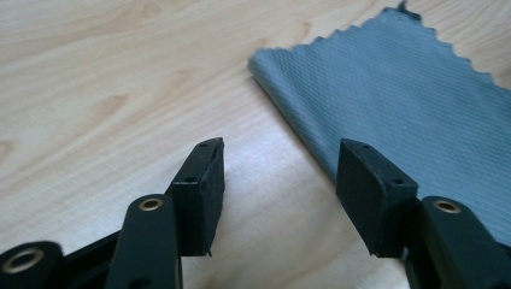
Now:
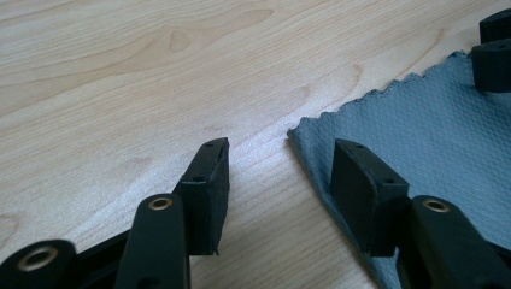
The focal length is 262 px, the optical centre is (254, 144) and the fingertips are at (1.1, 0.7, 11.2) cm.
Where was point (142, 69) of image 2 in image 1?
[119, 30]
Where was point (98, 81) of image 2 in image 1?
[79, 40]
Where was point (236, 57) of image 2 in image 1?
[202, 19]
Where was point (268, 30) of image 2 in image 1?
[229, 0]
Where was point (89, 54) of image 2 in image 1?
[71, 21]
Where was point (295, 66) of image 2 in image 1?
[253, 25]
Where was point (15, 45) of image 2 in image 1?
[2, 15]
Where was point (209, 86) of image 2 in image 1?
[179, 41]
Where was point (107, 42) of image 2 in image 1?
[87, 12]
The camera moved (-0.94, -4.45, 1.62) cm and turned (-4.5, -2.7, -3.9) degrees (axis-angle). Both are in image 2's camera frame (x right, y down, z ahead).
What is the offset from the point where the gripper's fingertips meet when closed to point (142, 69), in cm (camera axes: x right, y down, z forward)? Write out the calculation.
In image 1: (119, 30)
Lens distortion: small
Corrected for the turn = (119, 30) rotated by (4.5, 2.7, 3.9) degrees = (138, -1)
Shift in y = -1 - 69 = -70 px
Pixels from centre = -1 - 144 = -145 px
Depth = (focal length * move down - pixels from centre * move ahead) / shift = (262 * (-4.45) - (-145) * 1.62) / (-70) = (-1165.9 - (-234.9)) / (-70) = -931 / (-70) = 13.3 cm
Right of the camera = (x - centre x) * depth / focal length = (142 - 254) * 13.3 / 262 = -5.7 cm
Down from the camera = (y - centre y) * depth / focal length = (69 - 144) * 13.3 / 262 = -3.8 cm
From the fingertips = (right, down, depth) - fingertips = (-5.7, -3.8, 13.3) - (1.1, 0.7, 11.2) = (-6.8, -4.5, 2.1) cm
Between the fingers? no
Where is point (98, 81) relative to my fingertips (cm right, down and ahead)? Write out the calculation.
In image 1: (79, 40)
Lens distortion: small
Corrected for the turn = (79, 40) rotated by (4.5, 2.7, 3.9) degrees = (99, 7)
Shift in y = 7 - 81 = -74 px
Pixels from centre = 7 - 144 = -137 px
Depth = (focal length * move down - pixels from centre * move ahead) / shift = (262 * (-4.45) - (-137) * 1.62) / (-74) = (-1165.9 - (-221.94)) / (-74) = -943.96 / (-74) = 12.8 cm
Right of the camera = (x - centre x) * depth / focal length = (98 - 254) * 12.8 / 262 = -7.6 cm
Down from the camera = (y - centre y) * depth / focal length = (81 - 144) * 12.8 / 262 = -3.1 cm
From the fingertips = (right, down, depth) - fingertips = (-7.6, -3.1, 12.8) - (1.1, 0.7, 11.2) = (-8.7, -3.8, 1.6) cm
Between the fingers? no
